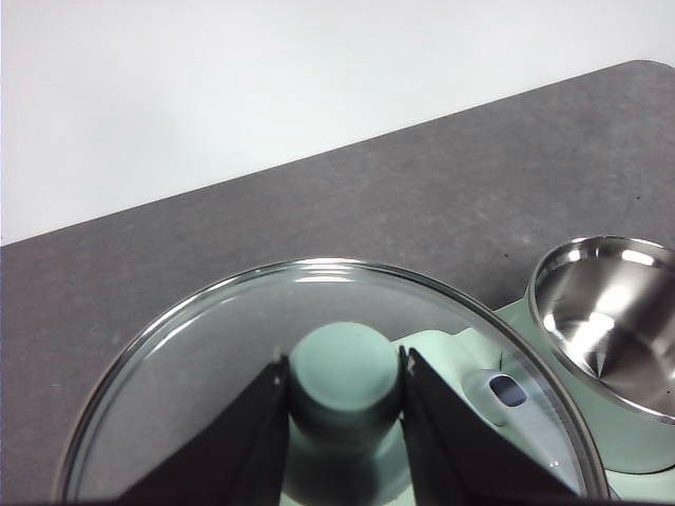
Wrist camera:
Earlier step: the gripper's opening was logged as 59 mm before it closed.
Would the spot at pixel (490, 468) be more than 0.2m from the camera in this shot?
No.
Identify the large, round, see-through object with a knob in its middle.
It is a clear lid.
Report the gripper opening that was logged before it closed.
The logged gripper opening was 59 mm.
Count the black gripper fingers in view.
There are two black gripper fingers in view.
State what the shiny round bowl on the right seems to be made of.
Polished metal, likely stainless steel
